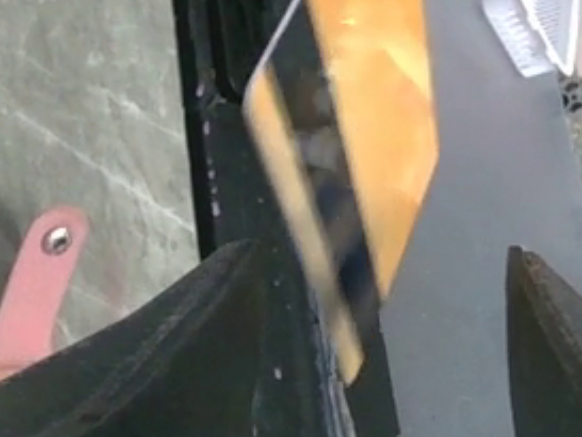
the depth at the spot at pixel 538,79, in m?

The camera is 0.812 m from the spot at pixel 538,79.

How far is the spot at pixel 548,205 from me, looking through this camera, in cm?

That's 74.4 cm.

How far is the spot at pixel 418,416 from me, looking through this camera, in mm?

I'd estimate 496 mm.

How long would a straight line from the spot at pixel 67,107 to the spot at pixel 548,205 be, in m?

My estimate is 0.482 m.

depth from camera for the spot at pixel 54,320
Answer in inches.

I'd say 13.0 in.

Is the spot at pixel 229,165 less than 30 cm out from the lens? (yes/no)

no

